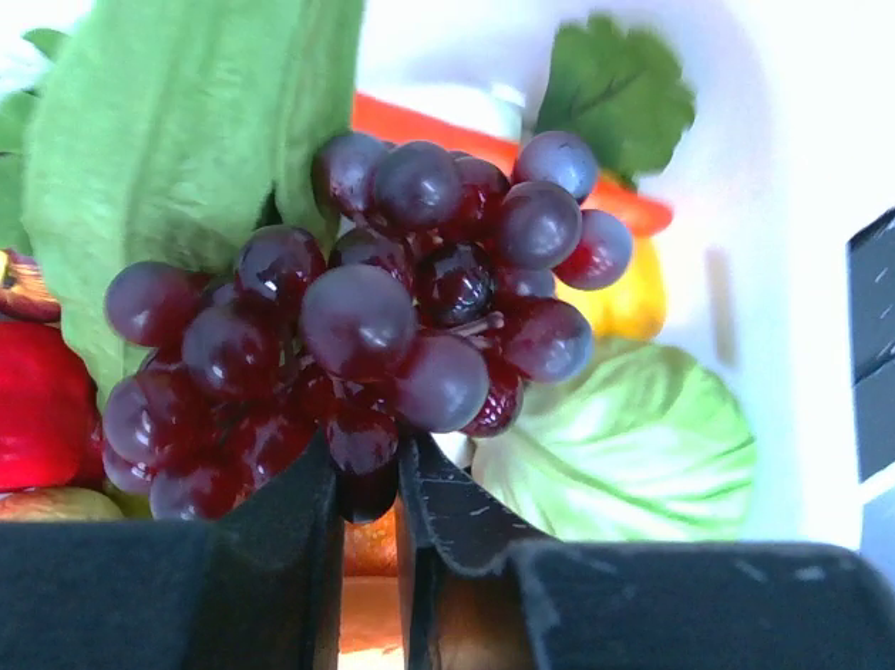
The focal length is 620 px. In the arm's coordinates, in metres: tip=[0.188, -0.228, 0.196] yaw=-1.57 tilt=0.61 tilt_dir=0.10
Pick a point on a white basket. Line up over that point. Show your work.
White basket: at (810, 148)
Where the gripper would land: (374, 421)
Offset right in the image: about 0.116 m
Offset up in the image: about 0.065 m
Image right, in the arm's axes = (cos(yaw), sin(yaw)) = (cos(-1.57), sin(-1.57)) = (0.001, -1.000)
Image up, in the arm's axes = (-sin(yaw), cos(yaw)) = (1.000, 0.001)
Move = offset right * image right + offset up * image up = 0.116 * (0.001, -1.000) + 0.065 * (1.000, 0.001) = (0.065, -0.116) m
Goal = tip + move = (0.188, -0.228) + (0.065, -0.116) = (0.253, -0.344) m
Distance to move = sqrt(0.065^2 + (-0.116)^2) = 0.133 m
Lined up before moving (within 0.02 m)? 0.133 >= 0.02, so no
